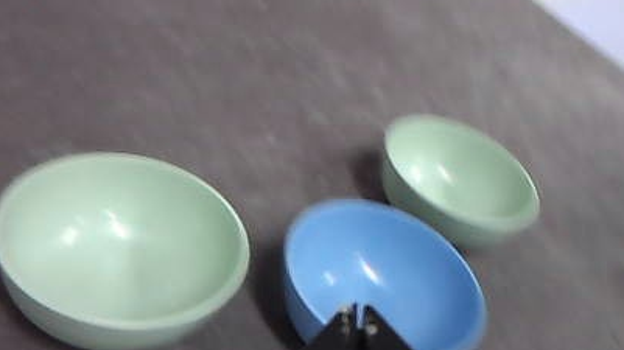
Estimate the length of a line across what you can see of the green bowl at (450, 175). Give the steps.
Actual size ~ 13.9 cm
Opposite edges: (386, 136), (528, 226)
Size in pixels = sqrt((528 - 386)**2 + (226 - 136)**2) = 168 px
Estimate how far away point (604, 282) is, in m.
0.64
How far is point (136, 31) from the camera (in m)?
0.68
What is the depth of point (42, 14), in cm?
63.9
